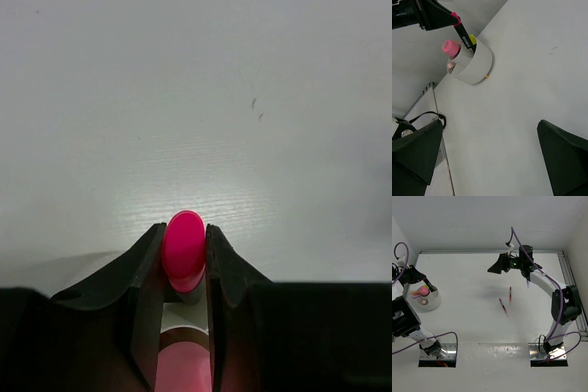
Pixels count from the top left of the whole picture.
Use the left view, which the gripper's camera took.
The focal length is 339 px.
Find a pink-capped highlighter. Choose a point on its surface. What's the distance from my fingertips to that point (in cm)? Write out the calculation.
Where the fingertips would meet: pixel (184, 233), depth ≈ 14.9 cm
Pink-capped highlighter: pixel (183, 250), depth ≈ 12.6 cm
Ahead = object depth − fingertip depth = 12.6 − 14.9 = -2.3 cm
Right of the fingertips ≈ 0.1 cm
Down from the fingertips ≈ 0.3 cm
Straight-line distance = √(ahead² + right² + down²) = √((-2.3)² + 0.1² + 0.3²) = 2.3 cm
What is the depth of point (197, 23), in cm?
37.0
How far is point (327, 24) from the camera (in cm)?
46.0
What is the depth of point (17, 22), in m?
0.29
